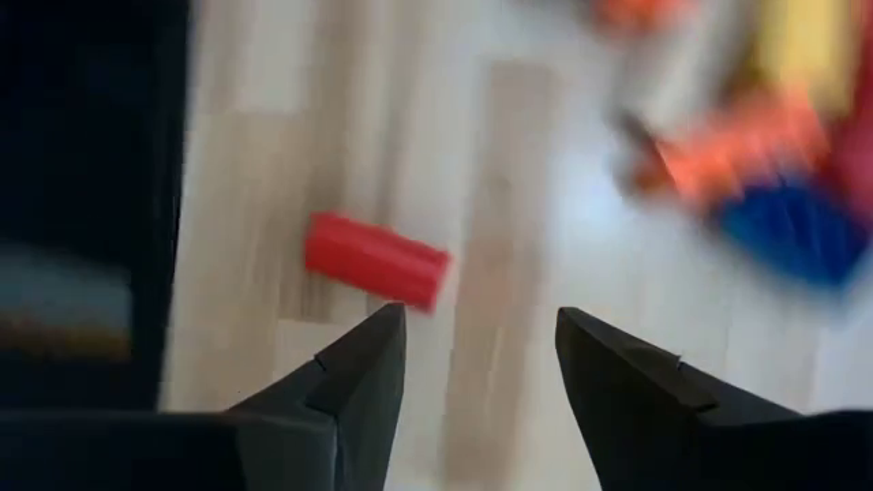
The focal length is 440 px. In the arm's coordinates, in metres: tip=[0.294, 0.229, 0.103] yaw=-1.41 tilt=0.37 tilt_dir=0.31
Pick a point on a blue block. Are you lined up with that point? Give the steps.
Blue block: at (786, 222)
Spot straight below the gripper: (478, 290)
Error right in the image ~ 0.133 m
Error up in the image ~ 0.032 m
Image right, in the arm's axes = (cos(yaw), sin(yaw)) = (cos(-1.41), sin(-1.41)) = (0.160, -0.987)
Image up, in the arm's axes = (-sin(yaw), cos(yaw)) = (0.987, 0.160)
Move = error right * image right + error up * image up = 0.133 * (0.160, -0.987) + 0.032 * (0.987, 0.160) = (0.053, -0.126) m
Goal = tip + move = (0.294, 0.229) + (0.053, -0.126) = (0.347, 0.103) m
Length of the move = sqrt(0.053**2 + (-0.126)**2) = 0.137 m
Lined up (within 0.02 m)? 0.137 >= 0.02, so no
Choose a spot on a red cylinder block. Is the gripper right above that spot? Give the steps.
Red cylinder block: at (389, 265)
Spot straight below the gripper: (478, 290)
Error right in the image ~ -0.040 m
Error up in the image ~ 0.012 m
Image right, in the arm's axes = (cos(yaw), sin(yaw)) = (cos(-1.41), sin(-1.41)) = (0.160, -0.987)
Image up, in the arm's axes = (-sin(yaw), cos(yaw)) = (0.987, 0.160)
Move = error right * image right + error up * image up = -0.040 * (0.160, -0.987) + 0.012 * (0.987, 0.160) = (0.005, 0.041) m
Goal = tip + move = (0.294, 0.229) + (0.005, 0.041) = (0.299, 0.270) m
Length of the move = sqrt(0.005**2 + 0.041**2) = 0.041 m
Lined up (within 0.02 m)? 0.041 >= 0.02, so no
